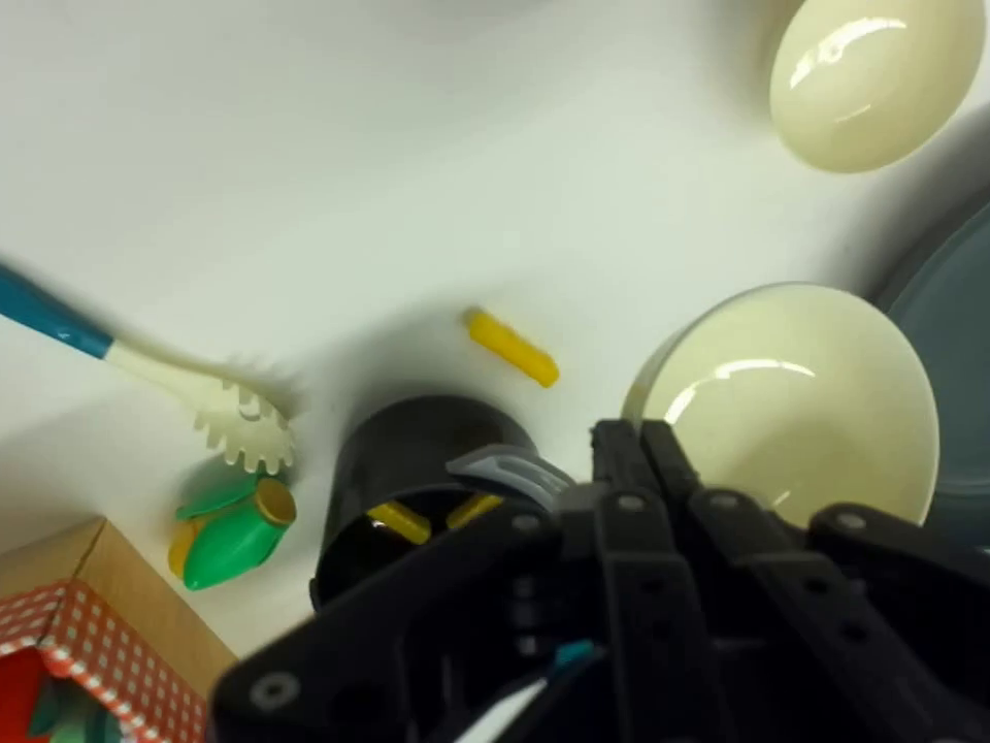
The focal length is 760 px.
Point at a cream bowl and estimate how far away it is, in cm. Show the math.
Position in the image: (796, 391)
Endpoints: (672, 343), (939, 460)
Size in the image = √((939 - 672)² + (460 - 343)²) = 292 px
Physical size ≈ 7.3 cm
Distance = focal length · physical size / size in the image = 760 · 7.3 / 292 = 19.0 cm
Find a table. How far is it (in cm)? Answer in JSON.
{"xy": [403, 187], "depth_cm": 32.5}
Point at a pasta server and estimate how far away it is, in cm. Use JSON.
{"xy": [157, 373], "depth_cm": 35.3}
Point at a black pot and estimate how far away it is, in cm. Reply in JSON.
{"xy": [390, 455], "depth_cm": 32.9}
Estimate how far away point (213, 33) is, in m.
0.28
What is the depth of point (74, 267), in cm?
32.9
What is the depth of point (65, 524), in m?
0.41
